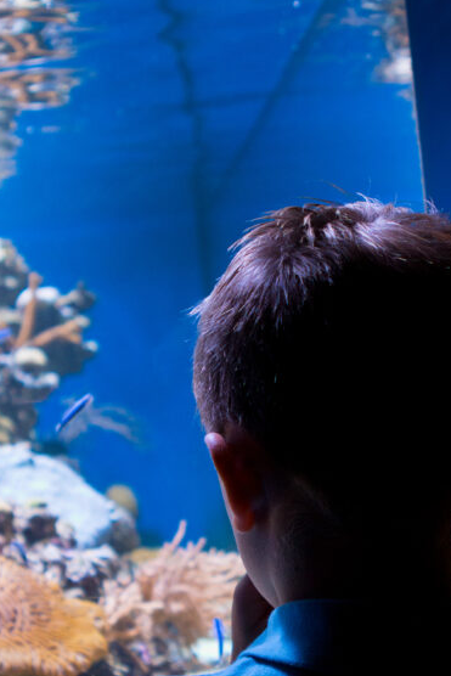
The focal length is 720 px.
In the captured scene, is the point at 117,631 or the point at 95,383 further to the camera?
the point at 95,383

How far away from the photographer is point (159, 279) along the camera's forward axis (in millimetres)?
11765

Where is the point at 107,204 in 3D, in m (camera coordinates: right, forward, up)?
(-2.25, 14.16, 2.48)

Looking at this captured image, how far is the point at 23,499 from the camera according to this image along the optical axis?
5.71m

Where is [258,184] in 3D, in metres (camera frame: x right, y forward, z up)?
(0.51, 11.93, 2.40)

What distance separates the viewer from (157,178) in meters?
13.7

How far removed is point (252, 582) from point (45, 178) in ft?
39.9

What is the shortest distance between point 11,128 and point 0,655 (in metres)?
8.31

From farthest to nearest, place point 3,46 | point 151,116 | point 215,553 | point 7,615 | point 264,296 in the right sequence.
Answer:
point 151,116, point 3,46, point 215,553, point 7,615, point 264,296

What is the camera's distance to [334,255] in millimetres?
916

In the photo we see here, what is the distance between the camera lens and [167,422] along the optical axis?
9.36 metres

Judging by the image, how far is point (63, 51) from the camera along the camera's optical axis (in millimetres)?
8223

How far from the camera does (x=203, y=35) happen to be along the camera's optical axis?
833cm

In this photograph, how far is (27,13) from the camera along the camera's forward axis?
7.12 m

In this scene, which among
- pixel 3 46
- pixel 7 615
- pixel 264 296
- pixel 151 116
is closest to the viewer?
pixel 264 296

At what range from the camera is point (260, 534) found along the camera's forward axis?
0.95 meters

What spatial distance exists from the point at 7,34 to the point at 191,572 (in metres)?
5.57

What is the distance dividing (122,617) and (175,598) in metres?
0.52

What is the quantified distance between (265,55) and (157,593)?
649 centimetres

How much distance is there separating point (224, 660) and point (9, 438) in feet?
11.6

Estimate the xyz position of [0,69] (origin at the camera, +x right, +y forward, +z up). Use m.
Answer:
(-2.49, 8.40, 2.92)

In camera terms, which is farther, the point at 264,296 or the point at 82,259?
the point at 82,259

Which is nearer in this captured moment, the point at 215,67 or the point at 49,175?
the point at 215,67
